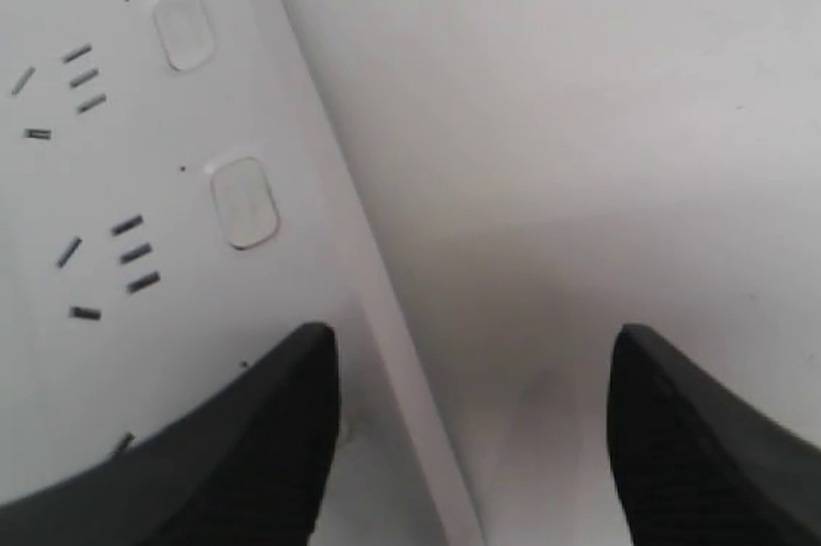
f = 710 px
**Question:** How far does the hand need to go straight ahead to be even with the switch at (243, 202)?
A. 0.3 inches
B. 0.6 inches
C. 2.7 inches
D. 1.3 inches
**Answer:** D

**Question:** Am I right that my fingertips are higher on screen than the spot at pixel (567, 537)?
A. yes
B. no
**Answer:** A

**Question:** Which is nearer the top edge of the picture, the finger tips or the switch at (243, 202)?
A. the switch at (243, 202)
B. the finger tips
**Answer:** A

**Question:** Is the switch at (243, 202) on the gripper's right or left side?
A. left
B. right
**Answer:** A

